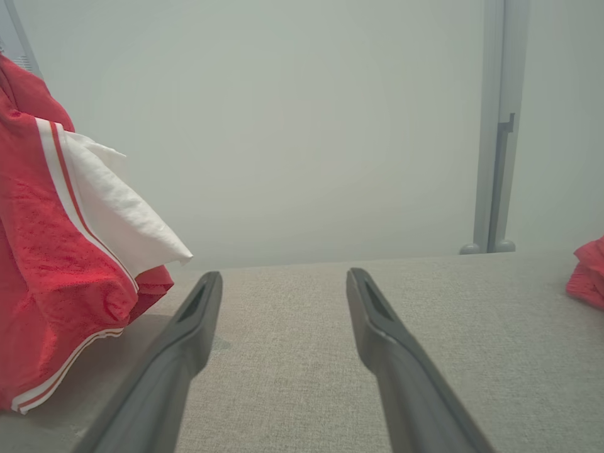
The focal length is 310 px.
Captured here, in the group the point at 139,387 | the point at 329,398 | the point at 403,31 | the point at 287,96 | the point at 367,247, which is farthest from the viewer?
the point at 367,247

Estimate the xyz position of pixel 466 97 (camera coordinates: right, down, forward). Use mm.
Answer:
(303, -238, 611)

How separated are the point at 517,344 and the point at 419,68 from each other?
51.9 cm

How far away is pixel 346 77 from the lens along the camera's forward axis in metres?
0.630

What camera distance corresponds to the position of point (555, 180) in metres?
0.638

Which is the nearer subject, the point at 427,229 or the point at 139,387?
the point at 139,387

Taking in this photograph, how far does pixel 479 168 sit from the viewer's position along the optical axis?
0.654 meters

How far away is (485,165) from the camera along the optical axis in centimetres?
65.1

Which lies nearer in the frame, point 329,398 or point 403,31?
point 329,398

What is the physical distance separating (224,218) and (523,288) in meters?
0.636

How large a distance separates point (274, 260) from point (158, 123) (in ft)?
1.415

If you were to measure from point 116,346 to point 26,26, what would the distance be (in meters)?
0.819

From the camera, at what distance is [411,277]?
0.392m

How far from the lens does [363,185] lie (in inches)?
27.66

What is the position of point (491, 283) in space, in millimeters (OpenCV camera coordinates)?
(210, 64, 354)

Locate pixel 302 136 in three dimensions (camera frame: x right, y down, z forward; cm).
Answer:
(-0.1, -19.1, 68.5)

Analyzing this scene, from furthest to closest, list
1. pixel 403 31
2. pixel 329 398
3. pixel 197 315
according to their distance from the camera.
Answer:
1. pixel 403 31
2. pixel 329 398
3. pixel 197 315

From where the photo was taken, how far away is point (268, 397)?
0.786ft

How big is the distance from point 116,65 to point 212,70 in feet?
0.763

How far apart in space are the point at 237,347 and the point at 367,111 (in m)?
0.529

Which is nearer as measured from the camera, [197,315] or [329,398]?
[197,315]

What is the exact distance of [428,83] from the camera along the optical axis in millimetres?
613

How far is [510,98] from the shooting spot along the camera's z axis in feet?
1.973
